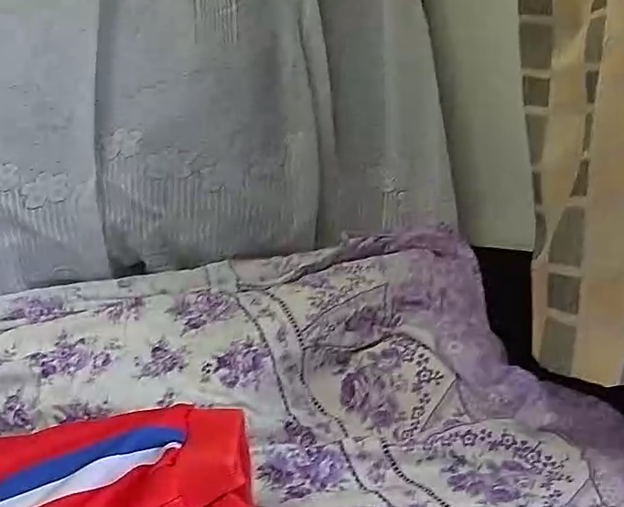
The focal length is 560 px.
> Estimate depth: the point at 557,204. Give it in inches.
Its depth is about 16.8 in.
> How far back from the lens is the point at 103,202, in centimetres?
Around 59.3 cm.
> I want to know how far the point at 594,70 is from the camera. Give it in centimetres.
It's about 39.9 cm away.
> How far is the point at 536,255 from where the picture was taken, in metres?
Close to 0.454 m.
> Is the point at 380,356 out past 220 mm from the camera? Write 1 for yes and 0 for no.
1
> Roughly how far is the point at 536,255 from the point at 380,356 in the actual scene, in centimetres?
Around 18.4 cm.
